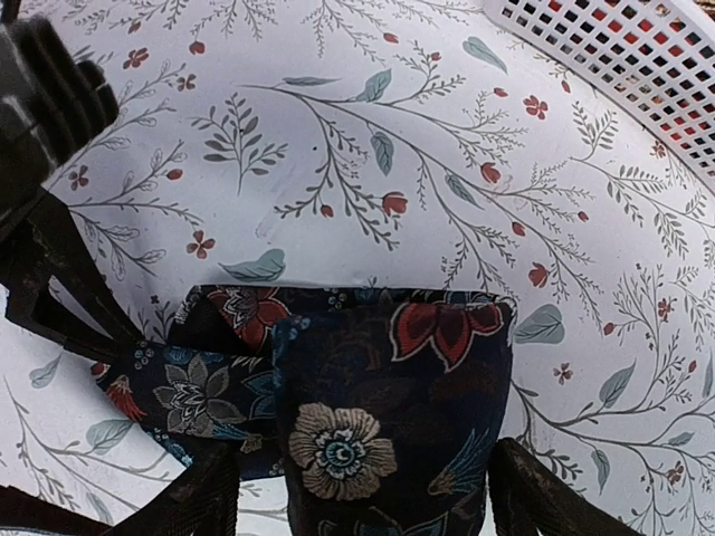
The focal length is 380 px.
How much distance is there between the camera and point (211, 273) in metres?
0.155

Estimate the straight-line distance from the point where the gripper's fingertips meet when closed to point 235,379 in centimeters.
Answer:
5.4

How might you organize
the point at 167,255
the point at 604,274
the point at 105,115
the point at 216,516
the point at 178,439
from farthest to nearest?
the point at 604,274 > the point at 167,255 > the point at 178,439 > the point at 216,516 > the point at 105,115

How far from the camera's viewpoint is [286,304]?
14.5 centimetres

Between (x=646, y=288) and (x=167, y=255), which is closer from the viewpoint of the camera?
(x=167, y=255)

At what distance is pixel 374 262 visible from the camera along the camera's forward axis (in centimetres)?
16.3

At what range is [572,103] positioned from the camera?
19.7cm

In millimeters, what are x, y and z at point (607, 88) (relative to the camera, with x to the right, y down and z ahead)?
(157, -112, 188)

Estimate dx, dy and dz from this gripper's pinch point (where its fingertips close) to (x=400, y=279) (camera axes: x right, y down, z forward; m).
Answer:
(0.016, -0.046, 0.069)

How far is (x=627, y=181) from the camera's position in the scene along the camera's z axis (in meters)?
0.190

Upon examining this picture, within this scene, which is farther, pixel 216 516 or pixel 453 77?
pixel 453 77

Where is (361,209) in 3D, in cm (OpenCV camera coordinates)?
(0.1, -2.5, 16.7)

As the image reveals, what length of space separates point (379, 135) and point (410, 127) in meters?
0.017

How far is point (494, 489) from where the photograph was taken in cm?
8.7

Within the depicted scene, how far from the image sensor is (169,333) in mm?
138

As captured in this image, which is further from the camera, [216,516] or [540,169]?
[540,169]

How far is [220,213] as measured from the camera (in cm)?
16.1

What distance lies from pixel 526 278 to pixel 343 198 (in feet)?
0.307

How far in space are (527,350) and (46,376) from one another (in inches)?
9.08

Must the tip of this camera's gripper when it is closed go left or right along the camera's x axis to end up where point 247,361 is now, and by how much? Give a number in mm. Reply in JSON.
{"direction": "left", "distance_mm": 40}

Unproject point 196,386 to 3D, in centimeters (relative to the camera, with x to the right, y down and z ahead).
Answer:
(-5.7, 4.2, 12.0)

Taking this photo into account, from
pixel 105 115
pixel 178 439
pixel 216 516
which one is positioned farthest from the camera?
pixel 178 439

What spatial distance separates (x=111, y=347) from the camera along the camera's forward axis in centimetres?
13.3

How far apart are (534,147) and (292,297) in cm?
14.8

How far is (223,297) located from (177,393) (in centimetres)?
4.1

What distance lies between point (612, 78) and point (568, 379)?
17.7cm

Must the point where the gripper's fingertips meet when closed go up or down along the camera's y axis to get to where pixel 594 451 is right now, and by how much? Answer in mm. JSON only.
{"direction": "down", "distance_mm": 43}
